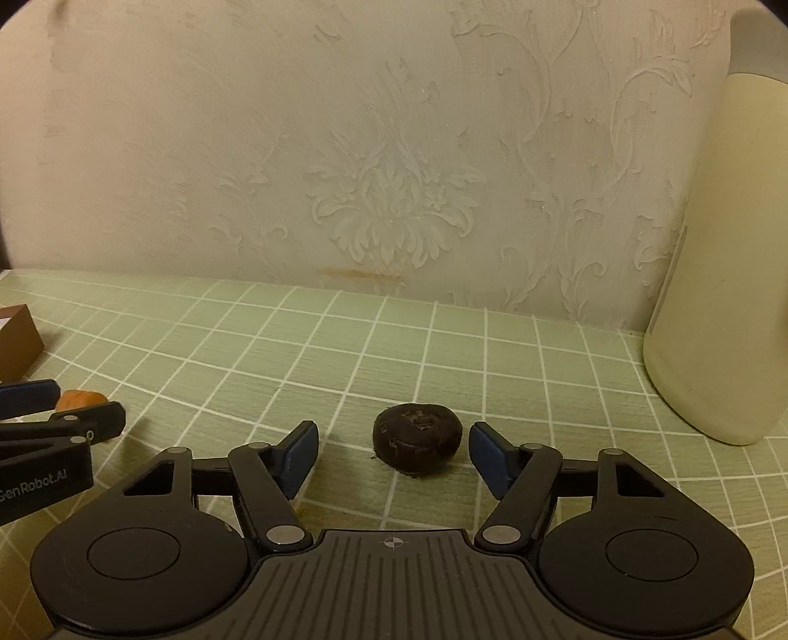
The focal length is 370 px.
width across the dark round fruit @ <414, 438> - 0.038 meters
